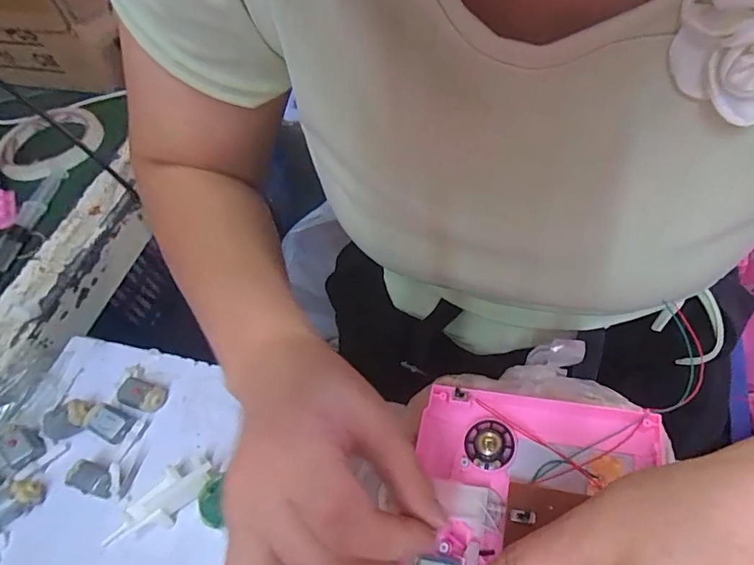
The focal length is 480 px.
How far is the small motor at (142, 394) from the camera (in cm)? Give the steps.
Endpoints: (118, 387), (165, 402)
Actual size ≈ 3.4 cm
Size in the image = √((165 − 118)² + (402 − 387)²) = 49 px
Distance from the camera = focal length × actual size / size in the image = 480 × 3.4 / 49 = 33.3 cm
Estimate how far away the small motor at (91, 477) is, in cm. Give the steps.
Endpoints: (64, 482), (112, 482)
Actual size ≈ 3.0 cm
Size in the image = 112 − 64 = 48 px
Distance from the camera = focal length × actual size / size in the image = 480 × 3.0 / 48 = 30.0 cm
